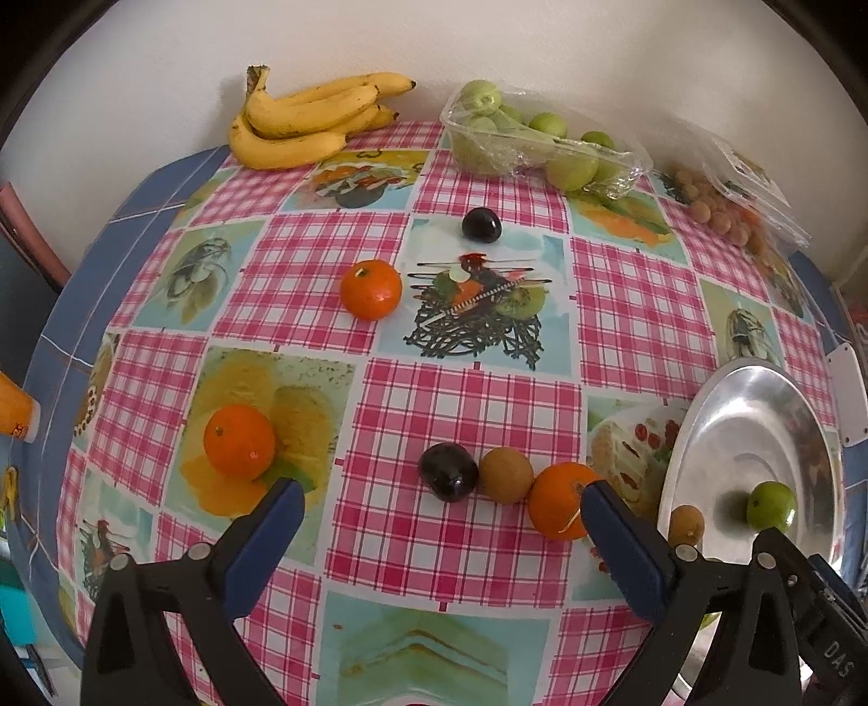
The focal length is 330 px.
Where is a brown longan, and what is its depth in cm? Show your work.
Position in the image: (505, 475)
Edges: (479, 474), (535, 477)
Size in the image = √((535 - 479)² + (477 - 474)²) = 56 px
True size ≈ 2.6 cm
Distance from the camera = focal length × true size / size in the image = 330 × 2.6 / 56 = 15.3 cm
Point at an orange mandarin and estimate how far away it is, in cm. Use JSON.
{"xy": [562, 499], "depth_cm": 12.9}
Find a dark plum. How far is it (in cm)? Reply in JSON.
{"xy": [482, 224], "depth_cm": 20.7}
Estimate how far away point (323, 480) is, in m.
0.162
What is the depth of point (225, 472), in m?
0.140
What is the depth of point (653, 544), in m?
0.066
